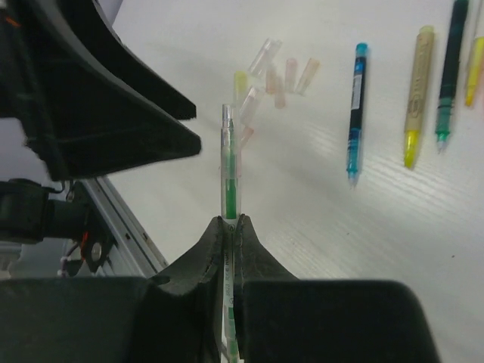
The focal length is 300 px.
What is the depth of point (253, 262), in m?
0.09
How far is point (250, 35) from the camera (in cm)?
34.7
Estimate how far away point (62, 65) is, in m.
0.15
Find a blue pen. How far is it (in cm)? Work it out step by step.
Location: (353, 164)
Edge pixels: (352, 186), (361, 43)
Span in the image = √((361 − 352)² + (186 − 43)²) = 143 px
Physical span ≈ 12.0 cm
Distance from the camera = focal length × physical span ÷ span in the image = 300 × 12.0 ÷ 143 = 25.2 cm
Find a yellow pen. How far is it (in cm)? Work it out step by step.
Location: (422, 60)
Edge pixels: (408, 167), (427, 25)
Span in the image = √((427 − 408)² + (167 − 25)²) = 143 px
Physical span ≈ 10.5 cm
Distance from the camera = focal length × physical span ÷ span in the image = 300 × 10.5 ÷ 143 = 22.0 cm
